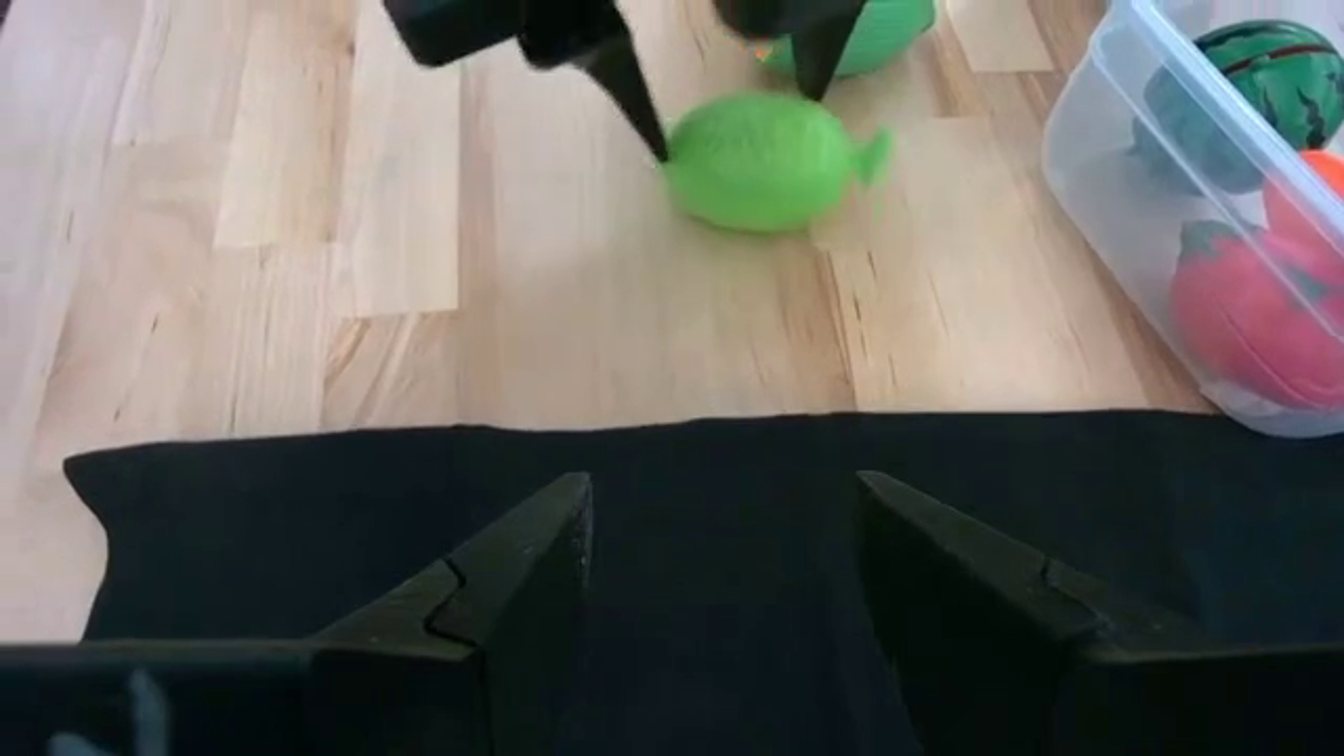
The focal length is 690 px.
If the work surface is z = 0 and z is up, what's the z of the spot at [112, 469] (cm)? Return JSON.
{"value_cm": 1.7}
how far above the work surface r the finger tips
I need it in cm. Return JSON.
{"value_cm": 11.5}
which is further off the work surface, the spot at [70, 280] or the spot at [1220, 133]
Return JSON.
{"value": "spot at [1220, 133]"}
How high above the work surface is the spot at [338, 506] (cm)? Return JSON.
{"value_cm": 2.0}
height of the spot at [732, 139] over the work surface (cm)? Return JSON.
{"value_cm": 3.9}
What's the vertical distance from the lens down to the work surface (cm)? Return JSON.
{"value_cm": 22.1}
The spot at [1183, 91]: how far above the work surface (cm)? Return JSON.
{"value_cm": 7.2}
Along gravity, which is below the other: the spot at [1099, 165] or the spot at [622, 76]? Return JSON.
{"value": "spot at [1099, 165]"}
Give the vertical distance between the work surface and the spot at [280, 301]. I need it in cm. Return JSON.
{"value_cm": 0.0}
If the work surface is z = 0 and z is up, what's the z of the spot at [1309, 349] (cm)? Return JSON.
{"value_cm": 4.6}
